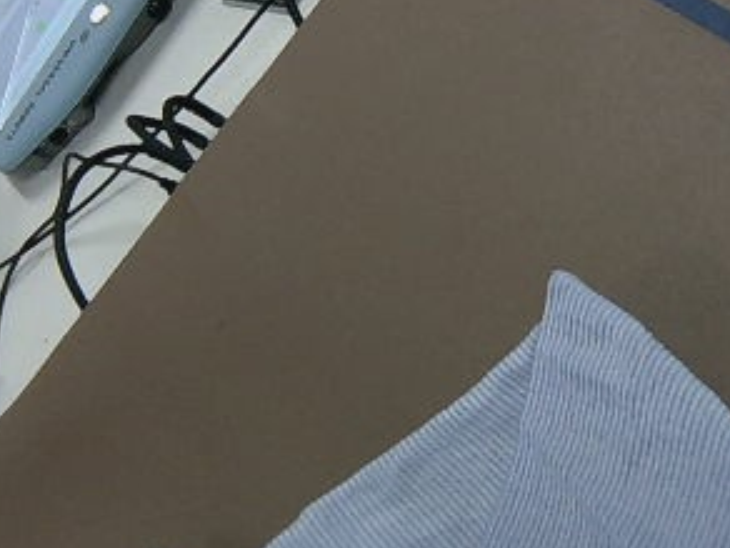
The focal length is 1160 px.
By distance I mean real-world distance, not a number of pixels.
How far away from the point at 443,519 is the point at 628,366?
0.286 ft

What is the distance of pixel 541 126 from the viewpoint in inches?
16.88

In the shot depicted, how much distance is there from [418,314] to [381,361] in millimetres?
23

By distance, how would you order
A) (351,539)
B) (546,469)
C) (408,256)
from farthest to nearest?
(408,256) → (351,539) → (546,469)

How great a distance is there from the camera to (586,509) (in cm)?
35.9

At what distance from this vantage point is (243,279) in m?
0.50

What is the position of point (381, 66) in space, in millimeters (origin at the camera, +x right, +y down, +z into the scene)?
(7, -89, 496)

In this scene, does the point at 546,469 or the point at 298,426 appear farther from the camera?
the point at 298,426

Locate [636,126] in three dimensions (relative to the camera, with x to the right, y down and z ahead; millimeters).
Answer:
(96, -52, 401)

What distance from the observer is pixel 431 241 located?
44.5 cm

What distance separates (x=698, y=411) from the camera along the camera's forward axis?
0.33 m

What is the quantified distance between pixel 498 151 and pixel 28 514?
0.865 ft

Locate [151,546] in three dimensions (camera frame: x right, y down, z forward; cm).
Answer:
(-8.3, 10.6, 48.3)

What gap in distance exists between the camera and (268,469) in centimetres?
45.7

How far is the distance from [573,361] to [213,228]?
0.690 ft

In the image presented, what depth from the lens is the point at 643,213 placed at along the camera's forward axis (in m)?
0.39

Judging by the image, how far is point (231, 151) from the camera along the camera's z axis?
1.765 ft

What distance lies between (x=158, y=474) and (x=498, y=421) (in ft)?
0.54

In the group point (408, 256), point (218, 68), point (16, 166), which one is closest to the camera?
point (408, 256)

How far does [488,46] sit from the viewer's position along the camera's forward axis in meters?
0.46

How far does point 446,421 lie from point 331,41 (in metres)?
0.20

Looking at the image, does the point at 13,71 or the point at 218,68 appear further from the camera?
the point at 13,71

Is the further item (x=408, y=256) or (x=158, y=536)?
(x=158, y=536)
